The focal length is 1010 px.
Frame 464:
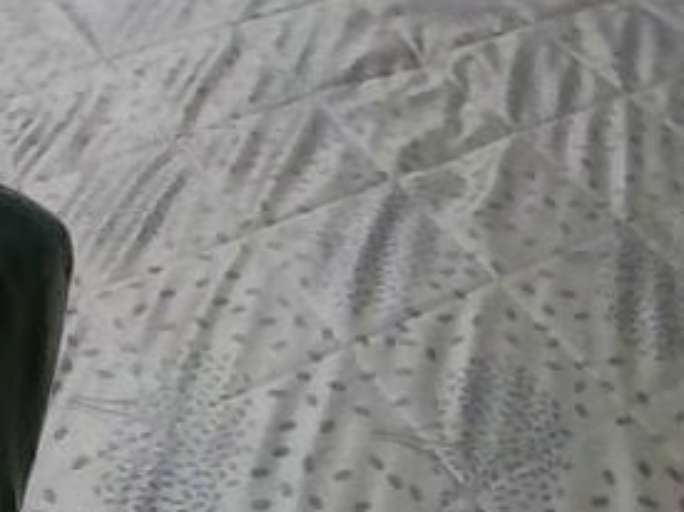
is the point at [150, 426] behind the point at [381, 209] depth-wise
No
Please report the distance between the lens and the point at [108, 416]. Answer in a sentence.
The estimated depth of the point at [108, 416] from the camera is 49.6 centimetres.
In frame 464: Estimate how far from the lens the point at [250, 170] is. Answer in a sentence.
The z-distance from the camera to the point at [250, 170] is 62.3 centimetres.
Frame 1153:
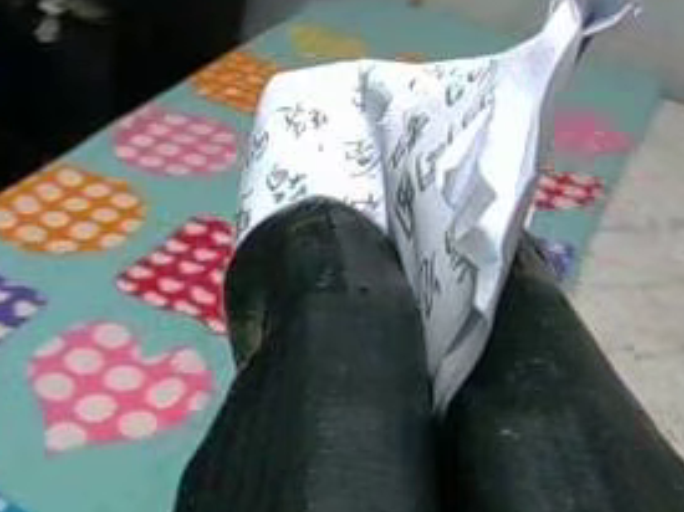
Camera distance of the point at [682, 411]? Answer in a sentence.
Seen from the camera, the point at [682, 411] lies at a depth of 77.9 centimetres.
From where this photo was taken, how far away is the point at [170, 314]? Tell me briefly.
The point at [170, 314] sits 75.9 centimetres from the camera.
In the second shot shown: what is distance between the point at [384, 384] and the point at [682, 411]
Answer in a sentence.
Between the point at [384, 384] and the point at [682, 411], the distance is 76.6 centimetres.
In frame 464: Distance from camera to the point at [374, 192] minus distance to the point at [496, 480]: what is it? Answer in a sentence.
Depth-wise, the point at [374, 192] exceeds the point at [496, 480] by 13.0 centimetres.
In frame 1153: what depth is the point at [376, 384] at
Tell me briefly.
The point at [376, 384] is at a depth of 6.4 centimetres.
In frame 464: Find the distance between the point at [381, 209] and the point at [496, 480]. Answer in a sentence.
Going straight from the point at [381, 209] to the point at [496, 480] covers 18.6 centimetres.
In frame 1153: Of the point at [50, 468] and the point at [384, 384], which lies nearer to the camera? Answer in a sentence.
In the depth comparison of the point at [50, 468] and the point at [384, 384], the closer one is the point at [384, 384].
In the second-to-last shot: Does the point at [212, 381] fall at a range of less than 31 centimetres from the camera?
No
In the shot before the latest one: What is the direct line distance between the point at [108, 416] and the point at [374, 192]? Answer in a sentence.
The 3D distance between the point at [108, 416] and the point at [374, 192] comes to 21.4 centimetres.
